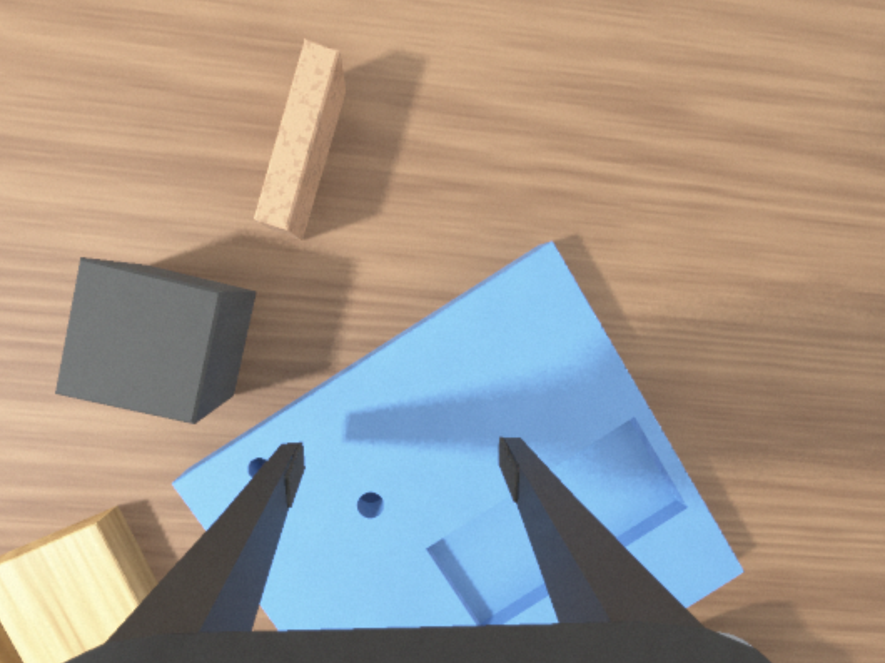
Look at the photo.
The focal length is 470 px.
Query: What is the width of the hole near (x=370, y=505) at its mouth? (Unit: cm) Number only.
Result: 1.0
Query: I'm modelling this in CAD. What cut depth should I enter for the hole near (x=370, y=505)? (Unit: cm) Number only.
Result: 1.3
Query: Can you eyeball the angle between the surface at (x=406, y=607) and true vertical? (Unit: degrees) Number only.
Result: 90
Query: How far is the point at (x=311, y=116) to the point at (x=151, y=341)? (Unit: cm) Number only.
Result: 8.3
